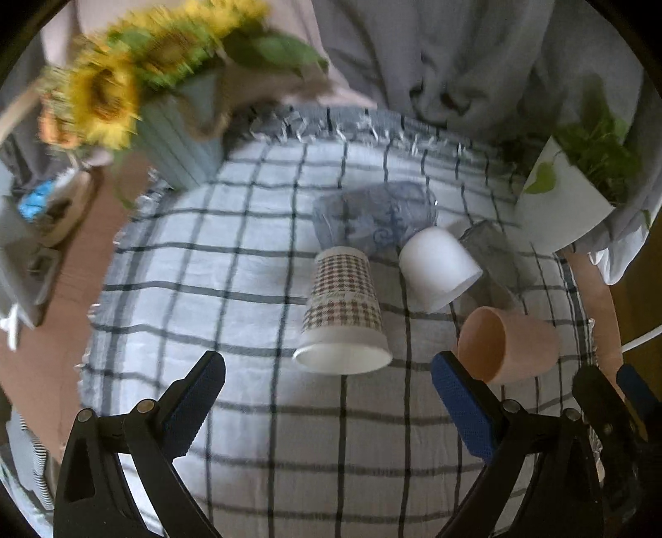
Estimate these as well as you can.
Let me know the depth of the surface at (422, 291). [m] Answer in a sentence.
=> Seen from the camera, the surface at (422, 291) lies at a depth of 0.218 m.
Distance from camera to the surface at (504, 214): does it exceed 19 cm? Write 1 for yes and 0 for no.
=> 1
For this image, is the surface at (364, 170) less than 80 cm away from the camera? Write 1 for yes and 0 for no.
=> 1
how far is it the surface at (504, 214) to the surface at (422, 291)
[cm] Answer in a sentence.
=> The segment joining the surface at (504, 214) and the surface at (422, 291) has a length of 24.9 cm.
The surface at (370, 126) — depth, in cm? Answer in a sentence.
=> The z-distance from the camera to the surface at (370, 126) is 34.7 cm.
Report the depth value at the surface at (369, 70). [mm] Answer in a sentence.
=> In this image, the depth of the surface at (369, 70) is roughly 315 mm.
